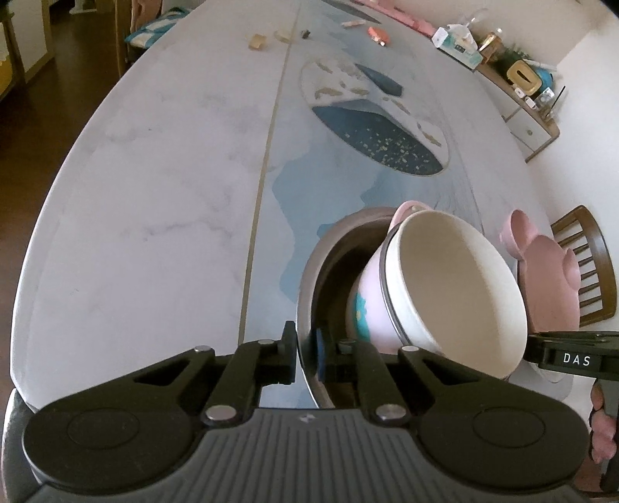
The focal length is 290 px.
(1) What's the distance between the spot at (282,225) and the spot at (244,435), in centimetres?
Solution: 20.1 cm.
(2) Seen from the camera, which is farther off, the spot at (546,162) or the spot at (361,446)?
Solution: The spot at (546,162).
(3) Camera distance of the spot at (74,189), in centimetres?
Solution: 18.7 cm.
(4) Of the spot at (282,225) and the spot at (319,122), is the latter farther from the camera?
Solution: Yes.
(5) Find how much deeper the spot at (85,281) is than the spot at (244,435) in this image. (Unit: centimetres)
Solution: 11.7 cm.
